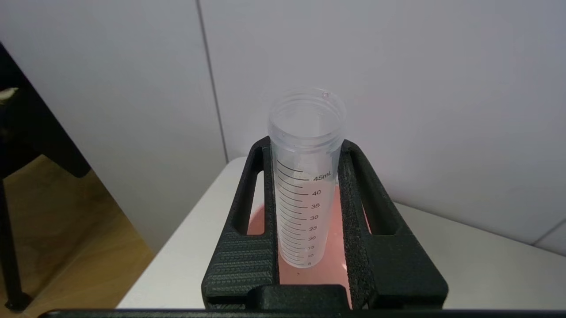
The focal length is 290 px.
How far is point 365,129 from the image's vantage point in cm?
31.3

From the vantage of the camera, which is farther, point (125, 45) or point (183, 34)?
point (125, 45)

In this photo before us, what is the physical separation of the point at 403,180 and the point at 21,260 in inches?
62.46

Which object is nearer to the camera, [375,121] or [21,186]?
[375,121]

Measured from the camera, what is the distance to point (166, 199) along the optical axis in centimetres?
66.0

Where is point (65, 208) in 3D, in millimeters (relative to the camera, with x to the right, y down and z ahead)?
(-1058, 255, 1391)

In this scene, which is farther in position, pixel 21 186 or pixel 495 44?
pixel 21 186

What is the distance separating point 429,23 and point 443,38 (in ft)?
0.056

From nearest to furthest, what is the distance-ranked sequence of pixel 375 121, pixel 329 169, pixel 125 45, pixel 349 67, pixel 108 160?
pixel 329 169 → pixel 349 67 → pixel 375 121 → pixel 125 45 → pixel 108 160

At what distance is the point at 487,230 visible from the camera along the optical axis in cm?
34.1

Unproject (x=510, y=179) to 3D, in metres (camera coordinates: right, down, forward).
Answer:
(0.232, 0.023, 0.285)

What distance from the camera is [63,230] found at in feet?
4.285

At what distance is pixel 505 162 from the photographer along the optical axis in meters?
0.274

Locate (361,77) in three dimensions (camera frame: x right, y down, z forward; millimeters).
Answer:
(78, -76, 272)

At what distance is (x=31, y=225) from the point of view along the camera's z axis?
1.329 metres

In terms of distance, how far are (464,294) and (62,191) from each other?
1767 mm

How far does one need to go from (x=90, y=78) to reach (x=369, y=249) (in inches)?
19.77

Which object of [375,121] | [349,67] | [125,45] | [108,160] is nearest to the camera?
[349,67]

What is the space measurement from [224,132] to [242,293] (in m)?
0.356

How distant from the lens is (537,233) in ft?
1.029

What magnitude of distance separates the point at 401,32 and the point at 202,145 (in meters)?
0.323

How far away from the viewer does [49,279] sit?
1.154 m

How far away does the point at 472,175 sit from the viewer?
0.298m
